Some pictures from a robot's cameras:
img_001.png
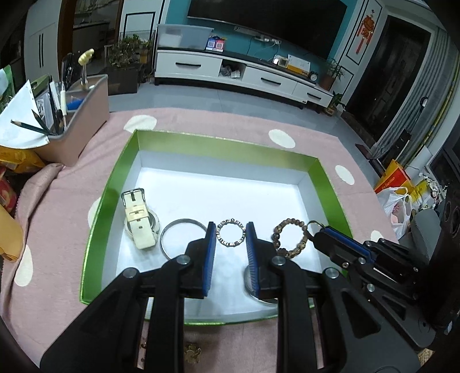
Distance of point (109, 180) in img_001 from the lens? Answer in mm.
142 millimeters
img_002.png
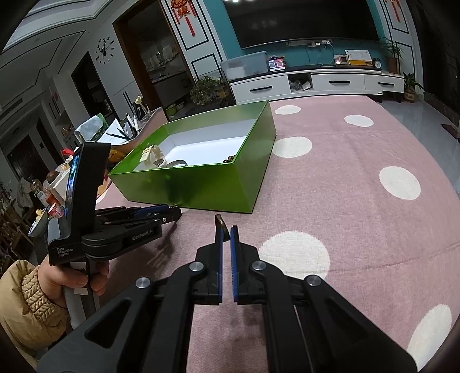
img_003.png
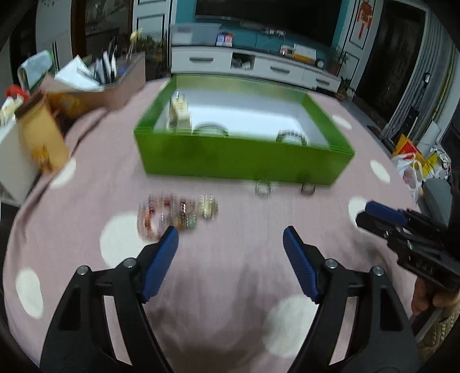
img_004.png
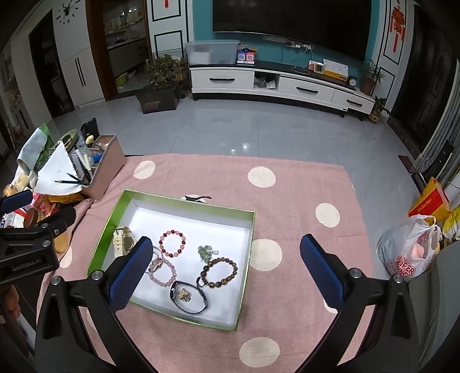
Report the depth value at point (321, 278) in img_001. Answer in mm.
66 millimeters
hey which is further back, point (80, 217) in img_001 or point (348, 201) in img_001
point (348, 201) in img_001
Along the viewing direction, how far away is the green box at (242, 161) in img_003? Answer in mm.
202 millimeters
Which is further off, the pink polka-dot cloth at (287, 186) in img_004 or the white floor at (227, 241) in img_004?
the pink polka-dot cloth
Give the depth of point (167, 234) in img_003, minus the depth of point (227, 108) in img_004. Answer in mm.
-1439 millimeters
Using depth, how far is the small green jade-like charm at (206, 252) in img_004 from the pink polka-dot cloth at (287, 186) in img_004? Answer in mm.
255 millimeters
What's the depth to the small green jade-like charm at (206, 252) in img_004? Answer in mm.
326 millimeters
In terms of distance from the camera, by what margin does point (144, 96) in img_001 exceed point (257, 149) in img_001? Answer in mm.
995 millimeters
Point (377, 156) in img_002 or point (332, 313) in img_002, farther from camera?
point (377, 156) in img_002
